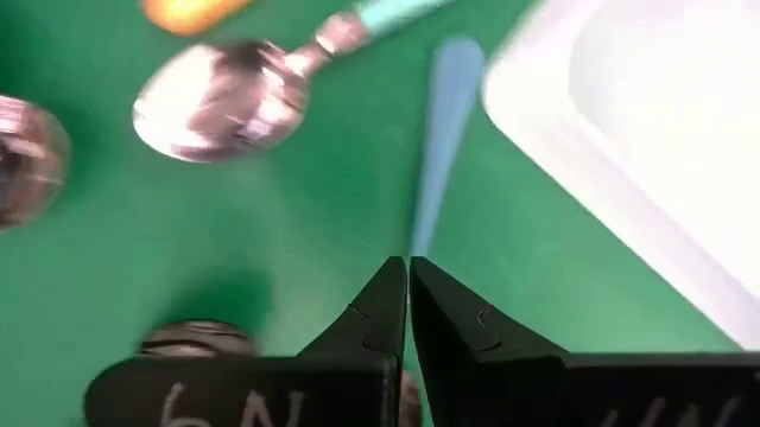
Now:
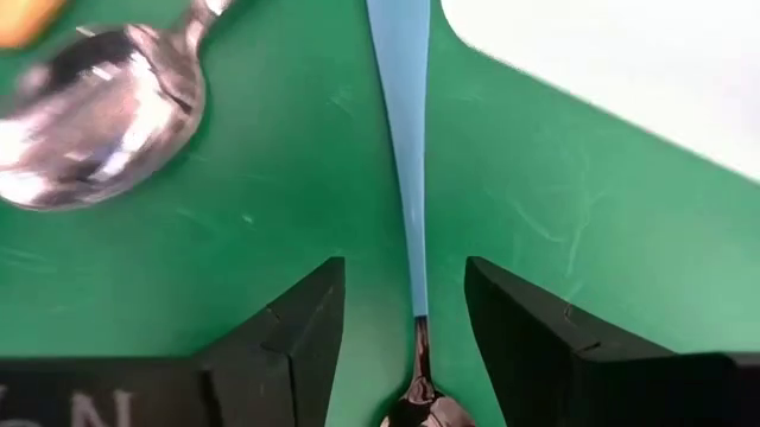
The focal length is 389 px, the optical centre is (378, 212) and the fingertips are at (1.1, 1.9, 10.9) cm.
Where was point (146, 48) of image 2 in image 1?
[277, 64]
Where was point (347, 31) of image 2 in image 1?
[414, 88]
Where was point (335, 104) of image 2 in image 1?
[390, 135]
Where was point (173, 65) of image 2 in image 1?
[292, 80]
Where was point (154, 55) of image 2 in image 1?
[281, 70]
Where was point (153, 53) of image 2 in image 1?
[281, 69]
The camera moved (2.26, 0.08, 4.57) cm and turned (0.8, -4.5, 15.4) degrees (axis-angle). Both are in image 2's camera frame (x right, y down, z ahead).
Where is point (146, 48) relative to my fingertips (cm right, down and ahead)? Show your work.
Same point in image 1: (277, 64)
Lens distortion: small
Without the rotation = (277, 64) rotated by (-0.8, 4.5, -15.4) degrees = (275, 100)
Disparity in x = 275 - 146 = 129 px
Pixels from centre = 275 - 378 = -103 px
Depth = (focal length * move right - pixels from centre * move ahead) / disparity = (389 * 2.26 - (-103) * 4.57) / 129 = (879.14 - (-470.71)) / 129 = 1349.85 / 129 = 10.5 cm
Right of the camera: about -6.4 cm
Down from the camera: about -4.5 cm
From the fingertips = (right, down, depth) - fingertips = (-6.4, -4.5, 10.5) - (1.1, 1.9, 10.9) = (-7.5, -6.4, -0.4) cm
Would the fingertips close on that exact spot? no
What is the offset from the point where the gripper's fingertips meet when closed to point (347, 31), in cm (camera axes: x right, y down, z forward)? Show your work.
Same point in image 1: (414, 88)
Lens distortion: small
Without the rotation = (414, 88) rotated by (-0.8, 4.5, -15.4) degrees = (411, 84)
Disparity in x = 411 - 347 = 64 px
Pixels from centre = 411 - 378 = 33 px
Depth = (focal length * move right - pixels from centre * move ahead) / disparity = (389 * 2.26 - 33 * 4.57) / 64 = (879.14 - 150.81) / 64 = 728.33 / 64 = 11.4 cm
Right of the camera = (x - centre x) * depth / focal length = (347 - 378) * 11.4 / 389 = -0.9 cm
Down from the camera = (y - centre y) * depth / focal length = (31 - 212) * 11.4 / 389 = -5.3 cm
From the fingertips = (right, down, depth) - fingertips = (-0.9, -5.3, 11.4) - (1.1, 1.9, 10.9) = (-2.0, -7.2, 0.5) cm
Would the fingertips close on that exact spot? no
